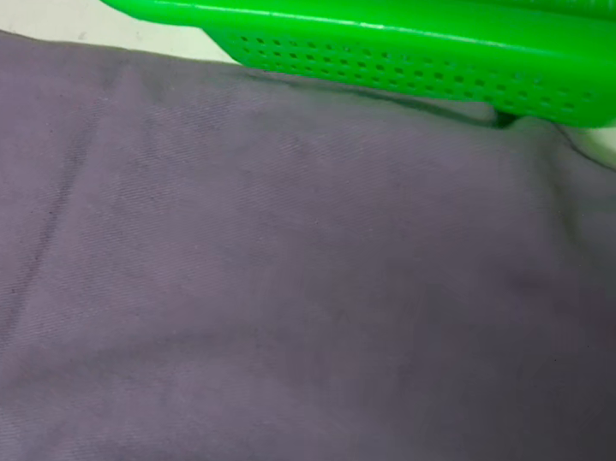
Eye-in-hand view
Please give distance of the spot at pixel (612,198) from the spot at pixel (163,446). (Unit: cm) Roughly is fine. 19
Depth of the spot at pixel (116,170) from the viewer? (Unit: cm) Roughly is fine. 27
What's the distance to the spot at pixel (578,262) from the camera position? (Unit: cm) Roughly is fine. 22
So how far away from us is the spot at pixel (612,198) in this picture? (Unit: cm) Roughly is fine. 23
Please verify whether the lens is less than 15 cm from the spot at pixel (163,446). No
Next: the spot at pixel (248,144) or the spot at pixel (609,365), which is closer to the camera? spot at pixel (609,365)
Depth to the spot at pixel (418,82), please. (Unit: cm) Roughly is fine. 23
